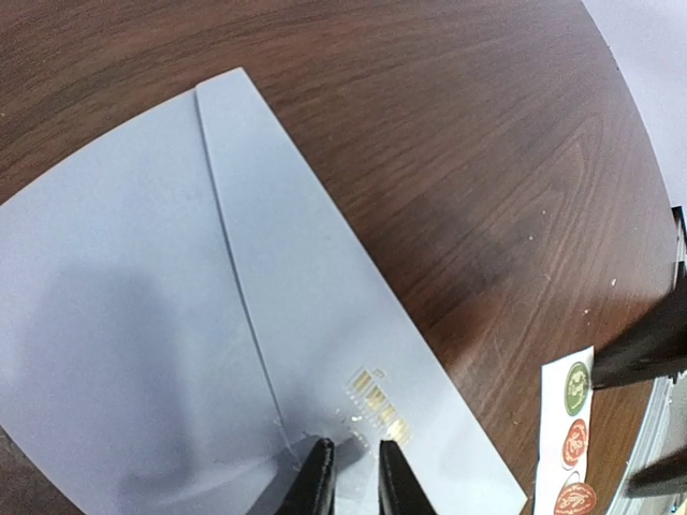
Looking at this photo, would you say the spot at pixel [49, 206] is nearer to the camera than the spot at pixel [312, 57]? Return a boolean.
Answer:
true
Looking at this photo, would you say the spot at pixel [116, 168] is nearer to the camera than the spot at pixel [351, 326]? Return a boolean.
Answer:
true
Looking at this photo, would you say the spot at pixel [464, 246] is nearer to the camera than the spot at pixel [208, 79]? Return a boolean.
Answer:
false
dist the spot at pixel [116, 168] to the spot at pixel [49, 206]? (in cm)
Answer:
2.0
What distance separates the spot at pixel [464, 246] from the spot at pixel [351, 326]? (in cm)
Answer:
5.8
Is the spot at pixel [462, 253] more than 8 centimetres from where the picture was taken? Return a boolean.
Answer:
true
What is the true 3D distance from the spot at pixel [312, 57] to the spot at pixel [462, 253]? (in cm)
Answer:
9.0
